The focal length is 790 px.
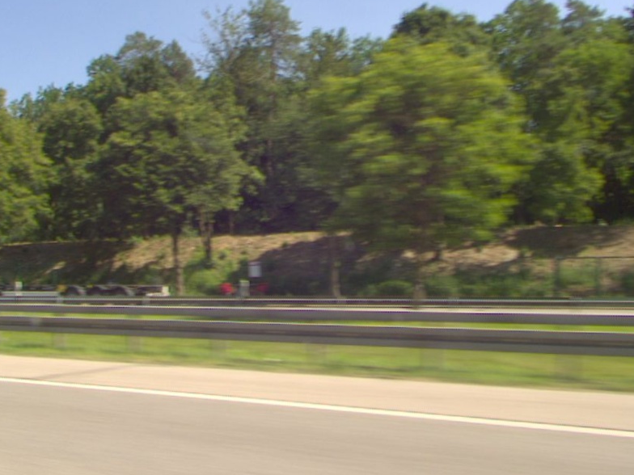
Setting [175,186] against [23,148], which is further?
[23,148]

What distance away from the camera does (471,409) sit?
8972mm

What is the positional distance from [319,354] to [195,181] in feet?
111

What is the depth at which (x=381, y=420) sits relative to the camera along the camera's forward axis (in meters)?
8.24

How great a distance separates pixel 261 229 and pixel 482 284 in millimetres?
24881

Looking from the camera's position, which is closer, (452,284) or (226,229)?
(452,284)

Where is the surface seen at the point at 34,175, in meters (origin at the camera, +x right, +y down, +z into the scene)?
(-17.74, -3.74, 49.13)

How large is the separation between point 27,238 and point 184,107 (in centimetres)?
3042

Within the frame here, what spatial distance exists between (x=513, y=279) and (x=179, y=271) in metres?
19.3

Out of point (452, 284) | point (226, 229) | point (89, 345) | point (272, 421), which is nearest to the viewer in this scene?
point (272, 421)

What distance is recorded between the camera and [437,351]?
12091 millimetres

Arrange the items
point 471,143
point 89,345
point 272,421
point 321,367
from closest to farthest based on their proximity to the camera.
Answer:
point 272,421 < point 321,367 < point 89,345 < point 471,143

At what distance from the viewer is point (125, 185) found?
4444cm

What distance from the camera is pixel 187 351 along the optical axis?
14.3m

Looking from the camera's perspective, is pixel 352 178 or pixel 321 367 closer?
pixel 321 367

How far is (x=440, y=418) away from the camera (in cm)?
835

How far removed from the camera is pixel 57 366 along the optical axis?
13.1 m

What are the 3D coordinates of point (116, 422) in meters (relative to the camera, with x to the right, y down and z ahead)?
(-2.07, 1.83, 7.99)

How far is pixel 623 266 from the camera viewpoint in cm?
4543

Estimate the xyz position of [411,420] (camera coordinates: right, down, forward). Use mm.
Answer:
(969, 1822, 8191)

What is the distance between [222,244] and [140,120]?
42.6 feet

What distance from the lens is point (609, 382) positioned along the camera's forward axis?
10.6 m

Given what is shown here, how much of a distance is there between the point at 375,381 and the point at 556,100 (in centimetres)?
3876
